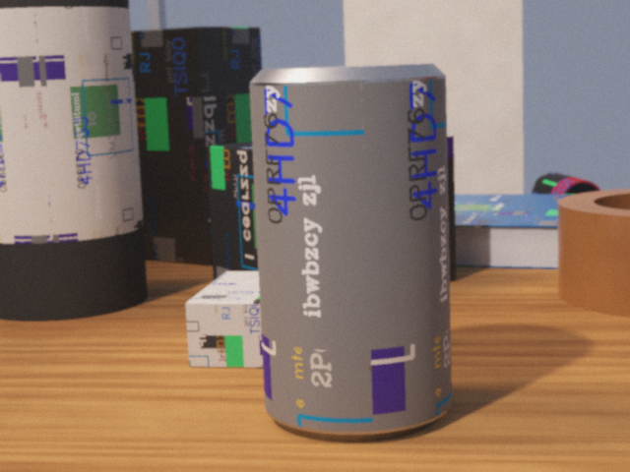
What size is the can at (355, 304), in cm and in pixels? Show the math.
Actual size ≈ 12.1 cm
Endpoints: (347, 66), (361, 440)
Apparent size = √((361 - 347)² + (440 - 66)²) = 374 px
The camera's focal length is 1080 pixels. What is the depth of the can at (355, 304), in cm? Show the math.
Distance = focal length · actual size / apparent size = 1080 · 12.1 / 374 = 34.9 cm
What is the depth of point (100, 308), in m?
0.550
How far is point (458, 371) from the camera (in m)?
0.429
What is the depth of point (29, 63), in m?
0.522
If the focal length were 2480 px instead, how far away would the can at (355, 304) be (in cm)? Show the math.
Distance = focal length · actual size / apparent size = 2480 · 12.1 / 374 = 80.2 cm
